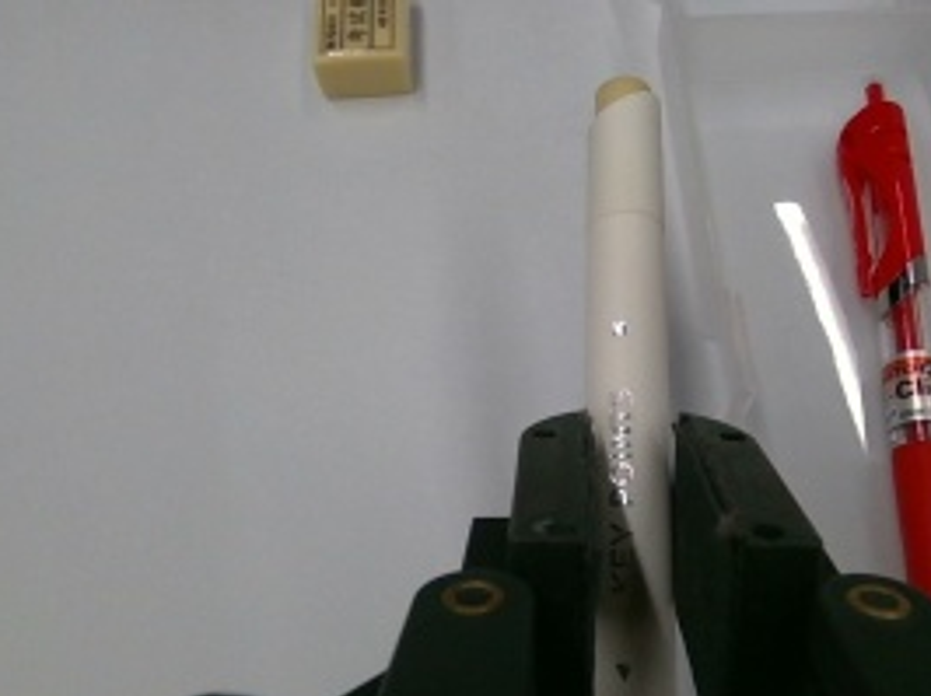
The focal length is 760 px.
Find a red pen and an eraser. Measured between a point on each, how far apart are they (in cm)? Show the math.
Red pen: at (873, 134), depth ≈ 17.6 cm
Eraser: at (362, 40), depth ≈ 18.5 cm
Difference in the image plane ≈ 12.4 cm
Depth difference = 18.5 - 17.6 = 0.9 cm
Total distance = √(difference in the image plane² + depth difference²) = √(12.4² + 0.9²) = 12.4 cm
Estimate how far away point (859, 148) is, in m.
0.177
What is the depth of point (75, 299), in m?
0.174
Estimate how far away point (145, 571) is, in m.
0.152
